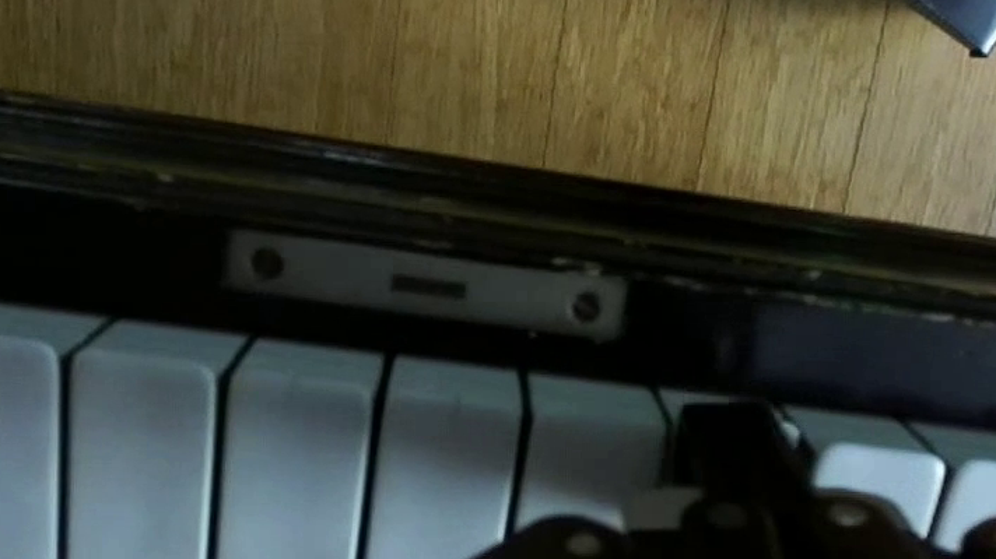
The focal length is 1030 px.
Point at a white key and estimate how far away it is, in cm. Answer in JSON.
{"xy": [444, 474], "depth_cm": 16.6}
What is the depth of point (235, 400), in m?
0.160
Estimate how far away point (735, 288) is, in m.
0.181
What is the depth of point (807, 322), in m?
0.183
